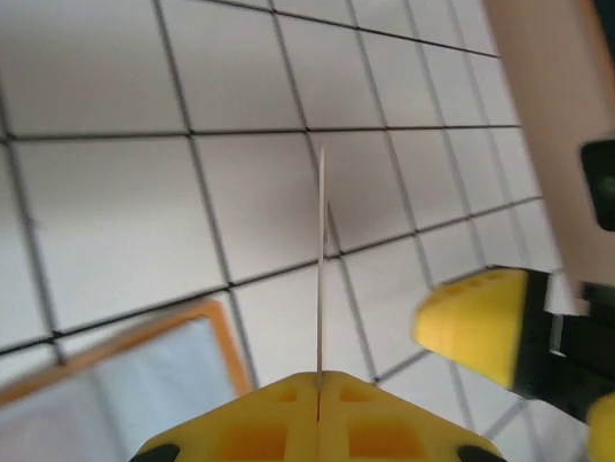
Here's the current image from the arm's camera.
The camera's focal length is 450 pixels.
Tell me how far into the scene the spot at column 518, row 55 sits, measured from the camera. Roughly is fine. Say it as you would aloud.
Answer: sixty-four centimetres
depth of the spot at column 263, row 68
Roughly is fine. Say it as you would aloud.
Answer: thirty-four centimetres
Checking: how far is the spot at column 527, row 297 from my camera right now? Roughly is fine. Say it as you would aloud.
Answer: twenty-one centimetres
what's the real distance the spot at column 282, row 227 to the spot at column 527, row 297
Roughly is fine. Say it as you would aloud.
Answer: sixteen centimetres
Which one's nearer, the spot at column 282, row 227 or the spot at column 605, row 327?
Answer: the spot at column 605, row 327
